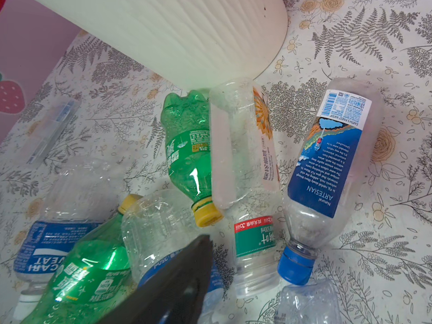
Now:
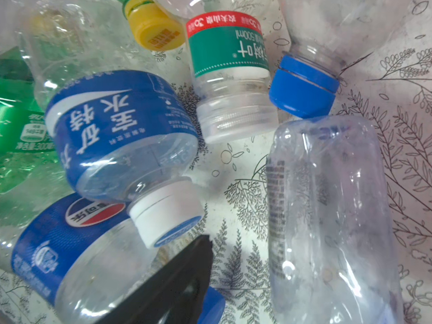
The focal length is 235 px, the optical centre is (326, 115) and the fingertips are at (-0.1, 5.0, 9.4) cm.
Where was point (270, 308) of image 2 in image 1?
out of view
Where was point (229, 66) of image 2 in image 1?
[256, 250]
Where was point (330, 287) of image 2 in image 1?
out of view
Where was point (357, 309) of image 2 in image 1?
out of view
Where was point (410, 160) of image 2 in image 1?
[358, 305]
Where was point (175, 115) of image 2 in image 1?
[215, 276]
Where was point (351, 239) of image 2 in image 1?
out of view
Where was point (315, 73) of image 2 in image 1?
[301, 258]
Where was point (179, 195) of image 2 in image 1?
out of view
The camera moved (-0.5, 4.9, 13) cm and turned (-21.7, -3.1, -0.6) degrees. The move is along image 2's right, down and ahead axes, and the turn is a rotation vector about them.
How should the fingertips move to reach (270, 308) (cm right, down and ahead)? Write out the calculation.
In image 1: out of view, so can't triangulate
Depth ≈ 14.5 cm
Right of the camera ≈ -3.5 cm
Down from the camera ≈ 11.2 cm
Offset = (right, down, depth) - fingertips = (-3.5, 11.2, 14.5) - (-0.1, 5.0, 9.4) = (-3.4, 6.2, 5.1) cm
Is that point where the fingertips would close? no
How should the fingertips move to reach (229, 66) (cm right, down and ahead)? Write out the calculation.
In image 1: (256, 250)
Lens distortion: small, but non-square pixels can throw off triangulation
Depth ≈ 11.4 cm
Right of the camera ≈ -4.7 cm
Down from the camera ≈ -2.2 cm
Offset = (right, down, depth) - fingertips = (-4.7, -2.2, 11.4) - (-0.1, 5.0, 9.4) = (-4.6, -7.2, 2.0) cm
Is that point where the fingertips would close? no
